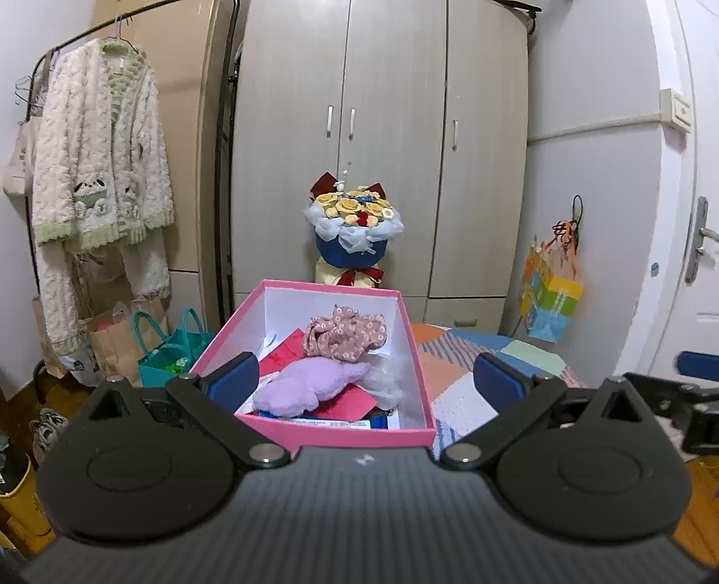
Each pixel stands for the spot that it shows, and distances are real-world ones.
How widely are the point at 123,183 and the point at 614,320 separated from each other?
1.45 m

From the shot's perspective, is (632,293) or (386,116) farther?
(386,116)

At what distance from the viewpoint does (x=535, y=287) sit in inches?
35.49

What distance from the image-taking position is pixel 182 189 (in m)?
1.10

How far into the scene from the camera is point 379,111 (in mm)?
1009

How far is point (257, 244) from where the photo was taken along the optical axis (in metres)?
1.09

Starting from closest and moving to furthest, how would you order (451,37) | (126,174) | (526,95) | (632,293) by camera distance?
1. (632,293)
2. (126,174)
3. (451,37)
4. (526,95)

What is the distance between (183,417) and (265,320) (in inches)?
17.34

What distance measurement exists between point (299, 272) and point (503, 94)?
99.2 centimetres

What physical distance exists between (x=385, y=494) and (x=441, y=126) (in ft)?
3.84

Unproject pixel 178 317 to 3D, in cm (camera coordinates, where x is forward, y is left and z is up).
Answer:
(124.4, 76.9, -17.0)

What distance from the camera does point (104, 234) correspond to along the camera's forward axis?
0.75 metres

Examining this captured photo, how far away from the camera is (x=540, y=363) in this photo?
52.7cm

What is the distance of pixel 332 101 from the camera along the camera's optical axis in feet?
3.22

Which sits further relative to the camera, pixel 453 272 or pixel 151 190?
pixel 453 272

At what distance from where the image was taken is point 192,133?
103.6 centimetres

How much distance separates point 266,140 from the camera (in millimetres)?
994

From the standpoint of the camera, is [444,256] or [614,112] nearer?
[614,112]

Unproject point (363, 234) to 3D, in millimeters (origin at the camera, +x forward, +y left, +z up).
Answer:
(839, -3, 105)

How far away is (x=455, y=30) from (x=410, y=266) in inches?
35.35

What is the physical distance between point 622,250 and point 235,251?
1167 millimetres

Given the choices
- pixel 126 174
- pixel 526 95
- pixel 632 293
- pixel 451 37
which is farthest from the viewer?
pixel 526 95

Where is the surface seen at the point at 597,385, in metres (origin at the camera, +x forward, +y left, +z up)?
(0.691, -0.621, -0.287)
